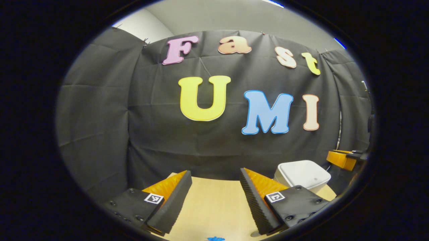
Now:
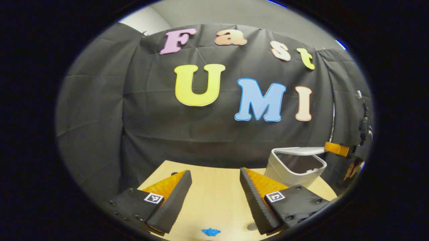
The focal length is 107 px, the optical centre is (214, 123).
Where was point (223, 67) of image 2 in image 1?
[228, 79]
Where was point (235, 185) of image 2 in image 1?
[242, 196]
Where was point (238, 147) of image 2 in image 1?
[246, 160]
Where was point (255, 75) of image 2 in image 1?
[262, 86]
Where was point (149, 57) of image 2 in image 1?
[152, 67]
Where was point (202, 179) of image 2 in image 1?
[209, 191]
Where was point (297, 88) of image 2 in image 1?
[304, 97]
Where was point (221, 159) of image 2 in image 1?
[228, 172]
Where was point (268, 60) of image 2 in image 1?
[274, 68]
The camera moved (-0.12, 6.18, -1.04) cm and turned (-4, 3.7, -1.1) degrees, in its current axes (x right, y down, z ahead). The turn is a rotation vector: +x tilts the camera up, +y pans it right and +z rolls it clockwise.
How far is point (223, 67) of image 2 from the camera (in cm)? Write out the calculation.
Match in image 1: (228, 79)
Lens distortion: too large to triangulate
Depth by eye ≈ 69.9 cm
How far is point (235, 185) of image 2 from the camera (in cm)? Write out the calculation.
Match in image 1: (242, 196)
Lens distortion: too large to triangulate
Depth by eye ≈ 52.2 cm
